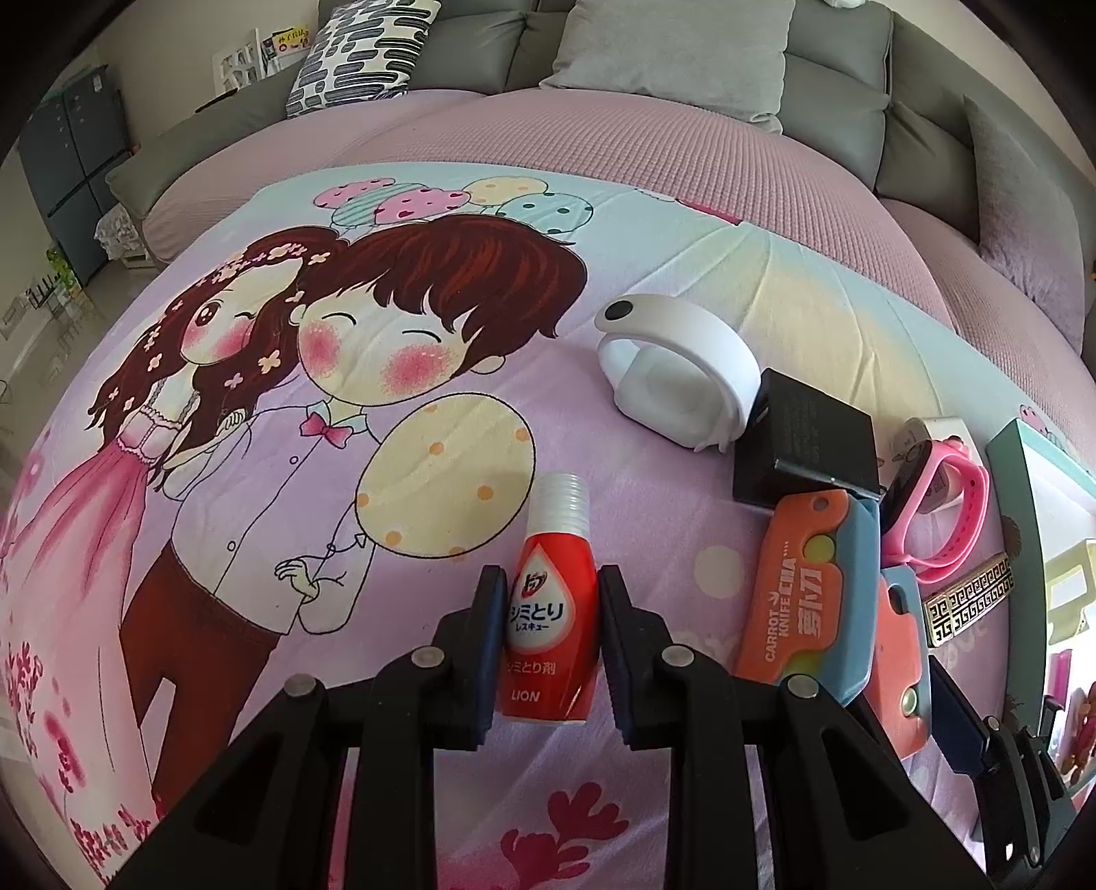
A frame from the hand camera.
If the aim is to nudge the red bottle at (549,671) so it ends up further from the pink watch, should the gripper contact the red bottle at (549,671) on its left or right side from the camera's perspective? Right.
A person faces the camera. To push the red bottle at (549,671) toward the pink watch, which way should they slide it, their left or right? Left.
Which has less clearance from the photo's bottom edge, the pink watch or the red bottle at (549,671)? The red bottle.
